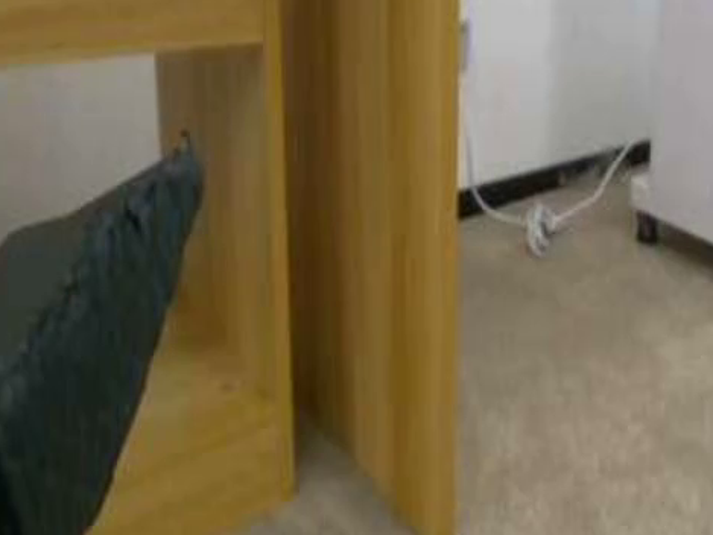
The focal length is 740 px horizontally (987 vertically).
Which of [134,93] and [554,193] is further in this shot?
[554,193]

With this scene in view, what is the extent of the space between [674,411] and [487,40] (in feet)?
2.40

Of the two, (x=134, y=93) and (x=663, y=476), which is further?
(x=134, y=93)

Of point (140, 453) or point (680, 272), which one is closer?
point (140, 453)

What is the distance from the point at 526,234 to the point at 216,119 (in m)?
0.79

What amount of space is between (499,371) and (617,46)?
34.90 inches

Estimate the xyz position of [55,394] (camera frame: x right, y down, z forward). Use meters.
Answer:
(-0.034, 0.010, 0.089)

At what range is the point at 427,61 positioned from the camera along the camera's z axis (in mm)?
636

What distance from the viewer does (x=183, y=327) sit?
979 mm

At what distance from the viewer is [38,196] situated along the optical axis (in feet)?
3.70

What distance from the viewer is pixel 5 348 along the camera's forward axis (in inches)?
3.36

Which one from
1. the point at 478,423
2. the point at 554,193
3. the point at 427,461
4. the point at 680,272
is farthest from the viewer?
the point at 554,193

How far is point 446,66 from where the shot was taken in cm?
63.0

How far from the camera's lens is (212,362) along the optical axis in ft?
2.98

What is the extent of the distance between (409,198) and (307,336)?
0.29 metres

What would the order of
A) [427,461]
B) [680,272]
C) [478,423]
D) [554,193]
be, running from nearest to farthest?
[427,461], [478,423], [680,272], [554,193]

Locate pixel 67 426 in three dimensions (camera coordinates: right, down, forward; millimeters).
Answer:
(-33, 14, 92)

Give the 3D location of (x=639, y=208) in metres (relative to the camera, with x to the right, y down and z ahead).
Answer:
(0.547, -0.084, 1.364)

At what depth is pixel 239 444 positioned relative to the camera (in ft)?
2.66

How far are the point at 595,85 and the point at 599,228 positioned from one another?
0.32 meters

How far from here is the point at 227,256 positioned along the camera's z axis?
870 mm

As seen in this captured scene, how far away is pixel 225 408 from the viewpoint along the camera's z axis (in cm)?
82.6

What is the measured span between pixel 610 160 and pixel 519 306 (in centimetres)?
68.2
